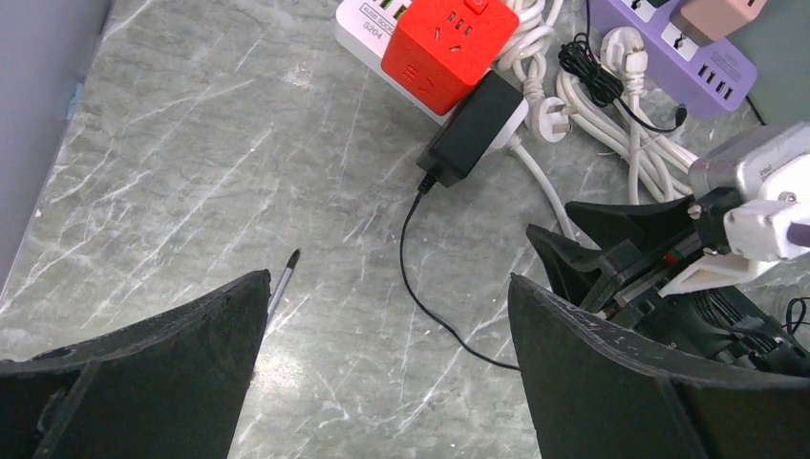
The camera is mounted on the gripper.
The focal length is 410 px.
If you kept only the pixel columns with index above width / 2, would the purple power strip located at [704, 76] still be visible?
yes
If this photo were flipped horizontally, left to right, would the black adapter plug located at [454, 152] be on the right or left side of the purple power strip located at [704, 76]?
right
